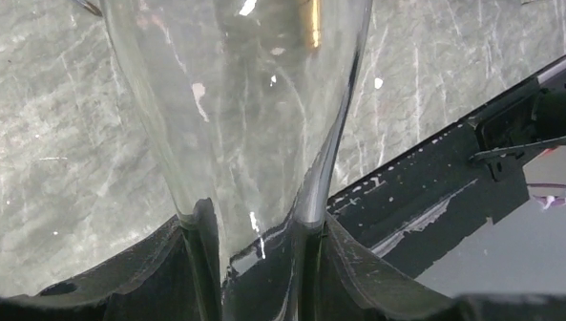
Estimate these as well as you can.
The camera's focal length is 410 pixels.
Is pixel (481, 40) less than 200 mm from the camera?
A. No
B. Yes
A
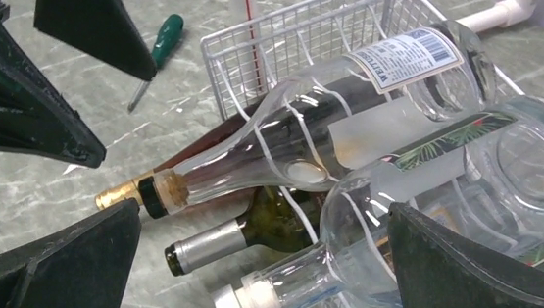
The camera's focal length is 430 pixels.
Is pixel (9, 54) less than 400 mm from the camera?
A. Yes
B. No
A
